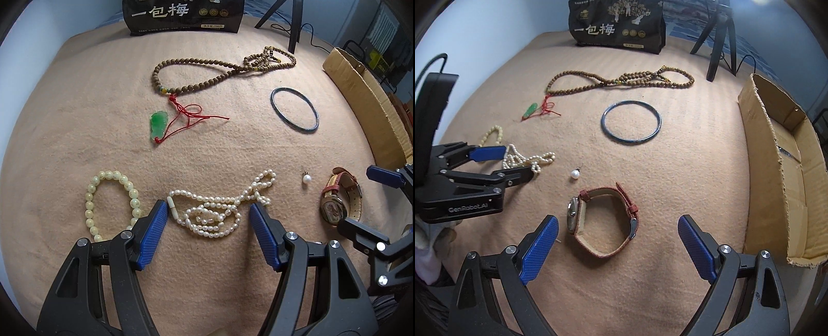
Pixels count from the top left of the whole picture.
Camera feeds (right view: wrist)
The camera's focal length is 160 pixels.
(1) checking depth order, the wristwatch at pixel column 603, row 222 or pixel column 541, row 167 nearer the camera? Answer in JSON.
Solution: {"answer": "wristwatch at pixel column 603, row 222"}
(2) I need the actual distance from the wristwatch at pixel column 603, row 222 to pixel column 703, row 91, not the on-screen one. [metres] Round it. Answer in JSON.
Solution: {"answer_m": 0.24}
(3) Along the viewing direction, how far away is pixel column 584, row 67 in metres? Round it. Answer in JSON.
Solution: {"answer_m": 0.25}
